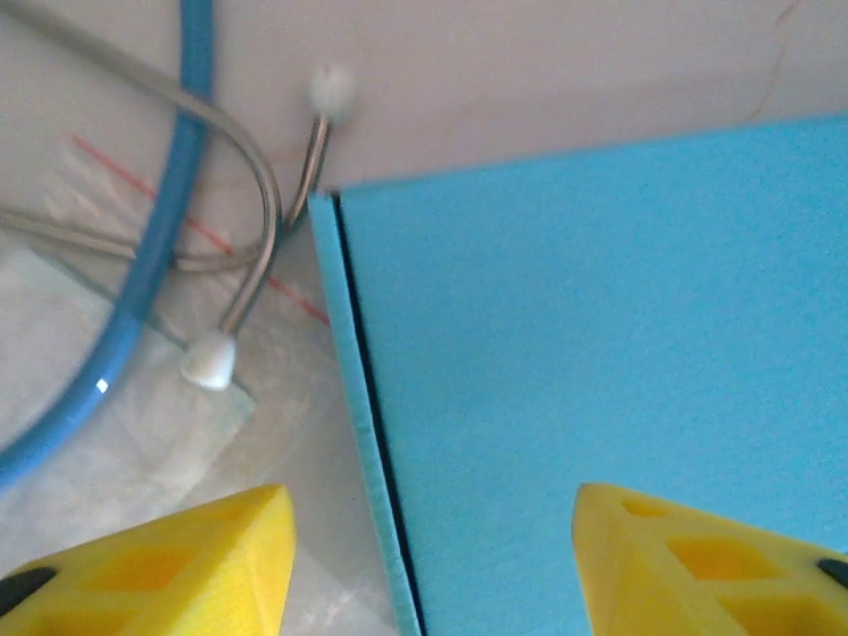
Q1. How far must the arm move sideways so the gripper is aligned with the stethoscope at pixel 207,365? I need it in cm.
A1. Left: 5.1 centimeters

Q2. The stethoscope at pixel 207,365 - up or down from the gripper axis in the wrist image?
A2. Up

Q3. How far should I advance the hand so its fingertips are level with the stethoscope at pixel 207,365? I need it in cm.
A3. About 3.2 centimeters

